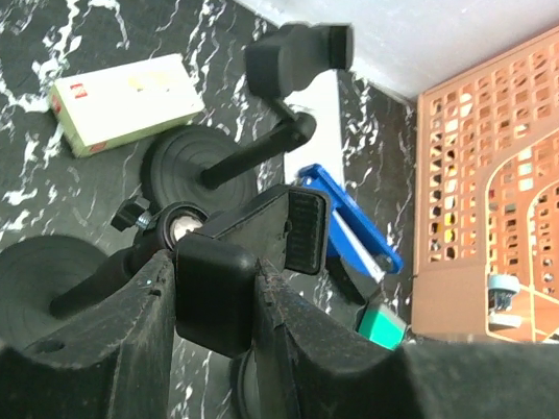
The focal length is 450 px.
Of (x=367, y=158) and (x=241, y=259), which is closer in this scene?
(x=241, y=259)

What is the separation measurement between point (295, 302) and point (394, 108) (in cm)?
54.7

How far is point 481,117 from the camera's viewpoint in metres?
0.564

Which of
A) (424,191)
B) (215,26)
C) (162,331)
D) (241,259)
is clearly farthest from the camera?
(424,191)

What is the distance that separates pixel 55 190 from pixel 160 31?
0.188 metres

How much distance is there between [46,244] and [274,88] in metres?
0.211

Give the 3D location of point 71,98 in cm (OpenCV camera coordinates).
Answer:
(-15.5, -8.3, 31.8)

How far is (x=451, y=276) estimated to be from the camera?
51.7 cm

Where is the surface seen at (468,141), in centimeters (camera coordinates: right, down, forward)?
(22.3, -8.1, 57.0)

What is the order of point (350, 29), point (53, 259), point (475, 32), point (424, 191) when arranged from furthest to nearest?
point (424, 191), point (475, 32), point (53, 259), point (350, 29)

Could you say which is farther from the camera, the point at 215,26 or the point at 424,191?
the point at 424,191

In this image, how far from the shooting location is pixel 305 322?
0.089 m

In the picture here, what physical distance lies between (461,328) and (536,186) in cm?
20.1

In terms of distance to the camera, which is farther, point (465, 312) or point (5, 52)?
point (465, 312)

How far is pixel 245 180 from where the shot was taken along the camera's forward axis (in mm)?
422

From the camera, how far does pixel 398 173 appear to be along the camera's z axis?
0.584 m

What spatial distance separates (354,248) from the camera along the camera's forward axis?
47.1 cm

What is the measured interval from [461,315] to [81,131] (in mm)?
410

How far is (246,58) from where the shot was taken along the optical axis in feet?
0.734

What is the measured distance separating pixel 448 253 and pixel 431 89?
0.740 ft

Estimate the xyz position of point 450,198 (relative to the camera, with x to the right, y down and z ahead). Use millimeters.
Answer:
(200, -13, 565)

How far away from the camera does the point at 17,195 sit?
312 millimetres

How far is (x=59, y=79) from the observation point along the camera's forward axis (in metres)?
0.318
